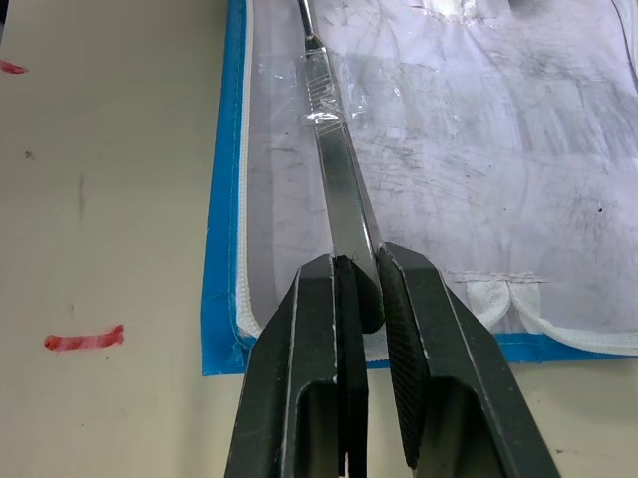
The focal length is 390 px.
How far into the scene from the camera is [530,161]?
0.139m

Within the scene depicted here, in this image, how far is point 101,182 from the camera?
0.421 ft

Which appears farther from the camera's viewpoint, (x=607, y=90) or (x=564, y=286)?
(x=607, y=90)

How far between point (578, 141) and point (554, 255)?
0.049 metres

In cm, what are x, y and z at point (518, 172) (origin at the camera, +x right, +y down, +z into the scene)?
(7.1, -2.3, 13.7)

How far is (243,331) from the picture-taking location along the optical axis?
0.095 m

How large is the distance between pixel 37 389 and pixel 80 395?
0.038 feet

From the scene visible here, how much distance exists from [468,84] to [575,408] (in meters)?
0.117

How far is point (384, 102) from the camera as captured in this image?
14.1 centimetres

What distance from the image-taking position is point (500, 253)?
0.127 m

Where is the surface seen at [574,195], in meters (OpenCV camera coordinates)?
(0.091, -0.015, 0.137)

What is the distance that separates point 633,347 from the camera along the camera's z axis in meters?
0.117

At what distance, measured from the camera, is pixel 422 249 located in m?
0.124

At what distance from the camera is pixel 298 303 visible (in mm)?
71

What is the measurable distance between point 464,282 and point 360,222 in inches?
1.53

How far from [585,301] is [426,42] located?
0.363 feet

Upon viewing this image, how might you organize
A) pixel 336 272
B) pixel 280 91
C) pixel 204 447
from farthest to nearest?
pixel 280 91, pixel 204 447, pixel 336 272

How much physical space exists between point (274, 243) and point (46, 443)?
81 millimetres

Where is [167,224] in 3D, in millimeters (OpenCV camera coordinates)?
(-49, -4, 126)

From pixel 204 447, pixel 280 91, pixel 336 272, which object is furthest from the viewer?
pixel 280 91

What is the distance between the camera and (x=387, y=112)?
140 mm

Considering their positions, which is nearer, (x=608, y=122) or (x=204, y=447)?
(x=204, y=447)
